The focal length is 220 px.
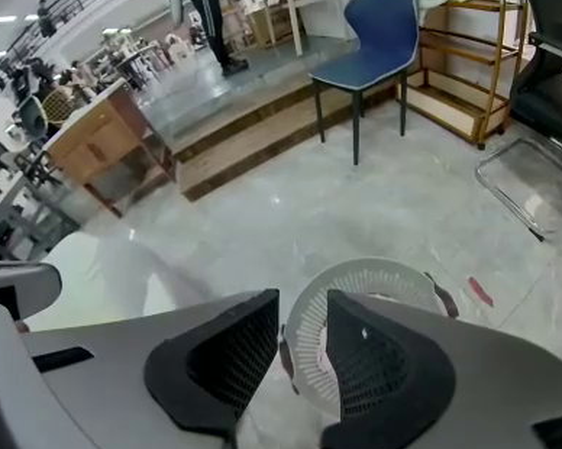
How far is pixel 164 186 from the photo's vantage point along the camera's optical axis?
1530mm

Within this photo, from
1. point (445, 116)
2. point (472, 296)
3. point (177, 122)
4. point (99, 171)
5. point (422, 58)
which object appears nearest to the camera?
point (472, 296)

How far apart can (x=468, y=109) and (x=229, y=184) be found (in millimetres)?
1421

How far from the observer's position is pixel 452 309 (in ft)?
1.227

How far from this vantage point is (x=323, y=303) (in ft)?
1.670

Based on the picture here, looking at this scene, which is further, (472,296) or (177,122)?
(177,122)

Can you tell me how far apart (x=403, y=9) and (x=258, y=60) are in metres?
1.651

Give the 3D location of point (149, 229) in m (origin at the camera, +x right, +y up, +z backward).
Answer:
(-0.831, -0.052, -1.302)

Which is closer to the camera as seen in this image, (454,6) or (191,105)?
(454,6)

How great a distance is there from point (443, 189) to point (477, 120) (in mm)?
391

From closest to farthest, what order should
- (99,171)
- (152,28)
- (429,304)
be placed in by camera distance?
(429,304) < (99,171) < (152,28)

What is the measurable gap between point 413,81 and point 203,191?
60.50 inches

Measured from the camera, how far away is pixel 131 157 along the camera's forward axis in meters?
1.376

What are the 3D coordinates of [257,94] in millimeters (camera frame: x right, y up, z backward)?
(-192, 951, -1435)

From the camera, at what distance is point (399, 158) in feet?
3.077

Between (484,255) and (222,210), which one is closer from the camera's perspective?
(484,255)

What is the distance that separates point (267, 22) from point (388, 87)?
1821mm

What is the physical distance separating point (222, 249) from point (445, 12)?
1.863m

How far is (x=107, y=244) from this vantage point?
0.633 m

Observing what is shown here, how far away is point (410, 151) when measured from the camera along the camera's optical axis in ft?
3.068

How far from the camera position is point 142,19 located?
3598 millimetres

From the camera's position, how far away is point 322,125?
1.105m

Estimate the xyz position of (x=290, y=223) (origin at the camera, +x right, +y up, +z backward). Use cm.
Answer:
(4.1, 0.2, -96.4)
